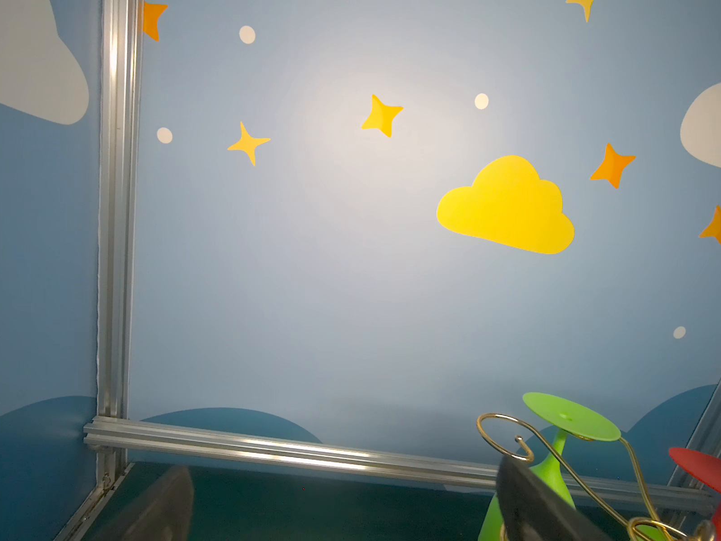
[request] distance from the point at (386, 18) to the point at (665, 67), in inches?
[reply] Estimated: 17.2 inches.
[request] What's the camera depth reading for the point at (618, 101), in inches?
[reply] 20.8 inches, roughly.
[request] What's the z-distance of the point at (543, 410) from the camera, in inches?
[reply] Roughly 11.4 inches.
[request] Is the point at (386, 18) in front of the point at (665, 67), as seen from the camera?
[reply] yes
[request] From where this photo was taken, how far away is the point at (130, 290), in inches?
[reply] 17.8 inches, roughly.
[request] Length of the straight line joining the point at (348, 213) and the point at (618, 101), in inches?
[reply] Around 17.8 inches, point to point.
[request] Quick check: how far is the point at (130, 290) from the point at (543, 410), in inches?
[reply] Best guess: 22.3 inches.
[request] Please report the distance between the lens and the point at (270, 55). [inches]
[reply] 17.3 inches, roughly.
